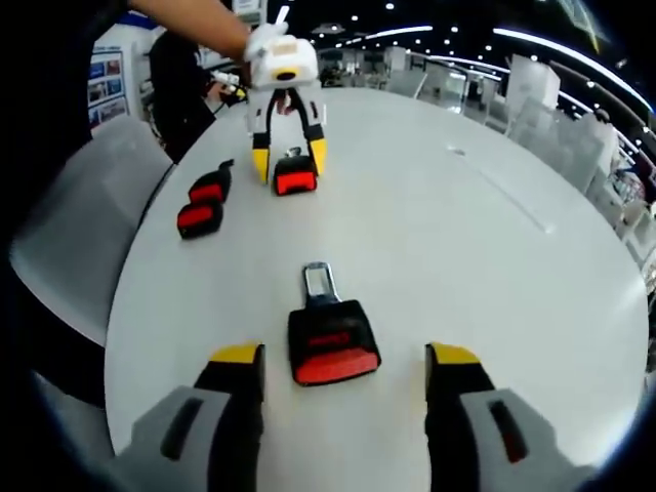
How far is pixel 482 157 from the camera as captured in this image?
15.68 inches

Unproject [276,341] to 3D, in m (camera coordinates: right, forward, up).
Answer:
(-0.041, 0.139, -0.063)

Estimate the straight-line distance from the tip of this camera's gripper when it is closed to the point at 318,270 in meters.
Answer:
0.07

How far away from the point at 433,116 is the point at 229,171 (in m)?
0.80

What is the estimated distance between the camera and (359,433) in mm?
97

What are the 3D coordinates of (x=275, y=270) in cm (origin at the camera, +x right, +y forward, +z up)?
(-5.2, 18.2, -1.6)

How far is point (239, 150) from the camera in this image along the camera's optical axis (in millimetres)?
394

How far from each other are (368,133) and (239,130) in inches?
14.88

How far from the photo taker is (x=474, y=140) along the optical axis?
493 mm

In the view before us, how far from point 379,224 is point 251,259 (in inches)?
5.19

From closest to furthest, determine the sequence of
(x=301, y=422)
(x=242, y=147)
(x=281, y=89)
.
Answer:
(x=301, y=422), (x=281, y=89), (x=242, y=147)

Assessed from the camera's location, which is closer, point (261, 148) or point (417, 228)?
point (417, 228)

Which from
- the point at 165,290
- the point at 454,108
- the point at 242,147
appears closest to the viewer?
the point at 165,290

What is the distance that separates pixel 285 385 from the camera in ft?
0.39

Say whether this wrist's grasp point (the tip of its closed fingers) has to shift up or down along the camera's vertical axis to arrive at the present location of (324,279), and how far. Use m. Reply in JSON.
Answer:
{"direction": "up", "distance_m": 0.040}

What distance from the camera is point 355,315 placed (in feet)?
0.39

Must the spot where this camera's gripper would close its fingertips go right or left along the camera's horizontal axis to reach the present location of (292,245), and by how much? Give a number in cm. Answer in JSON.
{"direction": "left", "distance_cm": 4.4}

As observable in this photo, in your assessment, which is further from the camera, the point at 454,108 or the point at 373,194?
the point at 454,108

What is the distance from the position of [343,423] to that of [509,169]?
0.59 meters

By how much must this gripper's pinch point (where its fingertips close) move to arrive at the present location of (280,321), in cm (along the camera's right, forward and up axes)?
(-4.4, 2.5, 1.1)

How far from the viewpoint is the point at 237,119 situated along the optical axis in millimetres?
662

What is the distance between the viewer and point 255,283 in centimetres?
17.2

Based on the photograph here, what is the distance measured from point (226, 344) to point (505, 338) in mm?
224

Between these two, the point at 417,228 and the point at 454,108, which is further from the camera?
the point at 454,108

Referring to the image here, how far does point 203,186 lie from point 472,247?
0.32 metres

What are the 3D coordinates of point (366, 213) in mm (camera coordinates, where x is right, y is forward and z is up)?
(34, 233, 42)

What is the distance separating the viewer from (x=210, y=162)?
0.36 metres
